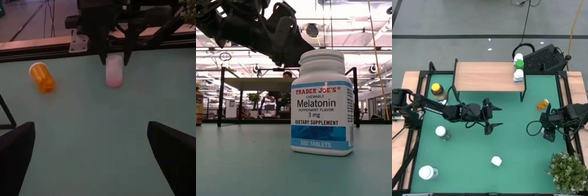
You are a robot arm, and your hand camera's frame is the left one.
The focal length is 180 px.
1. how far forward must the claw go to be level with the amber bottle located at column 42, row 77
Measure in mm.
about 269mm
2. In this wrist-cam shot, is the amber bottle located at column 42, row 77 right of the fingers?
no
